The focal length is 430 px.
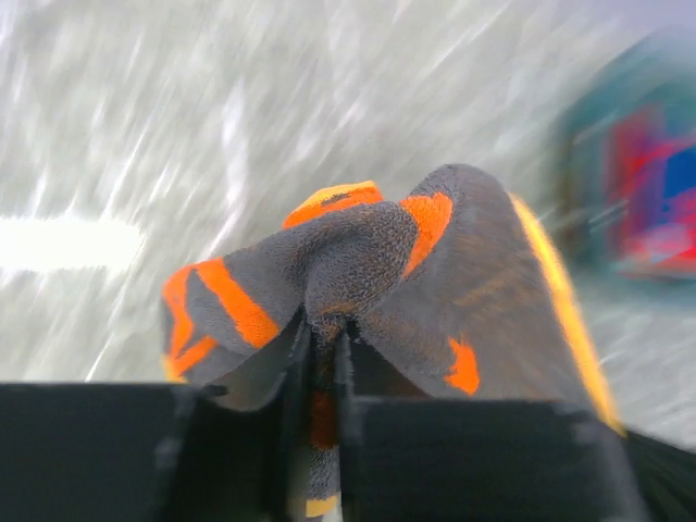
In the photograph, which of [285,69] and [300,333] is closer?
[300,333]

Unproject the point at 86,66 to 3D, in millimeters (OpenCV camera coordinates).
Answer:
(-171, -130, 277)

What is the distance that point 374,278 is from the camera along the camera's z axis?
13.1cm

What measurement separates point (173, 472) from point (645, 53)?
489 mm

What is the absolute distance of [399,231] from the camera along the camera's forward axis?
0.138 m

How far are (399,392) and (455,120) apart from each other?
1.198 feet

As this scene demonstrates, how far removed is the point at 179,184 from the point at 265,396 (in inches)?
10.35

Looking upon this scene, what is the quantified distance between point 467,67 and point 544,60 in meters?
0.105

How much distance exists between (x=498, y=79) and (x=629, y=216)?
0.177m

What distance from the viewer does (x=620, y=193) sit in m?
0.365

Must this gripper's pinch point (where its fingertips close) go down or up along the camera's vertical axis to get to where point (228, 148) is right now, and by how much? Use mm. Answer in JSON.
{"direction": "up", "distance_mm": 103}

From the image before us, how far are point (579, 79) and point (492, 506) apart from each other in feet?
1.784

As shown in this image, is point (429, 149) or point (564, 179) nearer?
point (429, 149)

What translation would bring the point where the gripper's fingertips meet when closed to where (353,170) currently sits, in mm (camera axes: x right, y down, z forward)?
(12, -95, 204)

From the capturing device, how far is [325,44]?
344 mm

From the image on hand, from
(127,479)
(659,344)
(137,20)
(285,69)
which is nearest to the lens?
(127,479)

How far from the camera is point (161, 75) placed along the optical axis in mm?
295

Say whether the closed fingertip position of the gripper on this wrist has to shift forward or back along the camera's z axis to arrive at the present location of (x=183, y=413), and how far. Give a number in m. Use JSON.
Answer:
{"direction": "back", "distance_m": 0.117}

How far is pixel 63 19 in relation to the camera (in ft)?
0.892

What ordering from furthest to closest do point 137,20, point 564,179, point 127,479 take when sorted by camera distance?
point 564,179
point 137,20
point 127,479

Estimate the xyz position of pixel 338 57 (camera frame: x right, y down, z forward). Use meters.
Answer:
(-0.006, -0.170, 0.348)

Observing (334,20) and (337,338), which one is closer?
(337,338)

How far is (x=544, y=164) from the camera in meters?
0.440

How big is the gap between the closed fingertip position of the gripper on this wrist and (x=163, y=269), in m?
0.190

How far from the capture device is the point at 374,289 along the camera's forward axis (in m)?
0.131

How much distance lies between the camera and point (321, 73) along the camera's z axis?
342mm

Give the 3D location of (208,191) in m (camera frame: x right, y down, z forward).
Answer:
(-0.100, -0.052, 0.307)
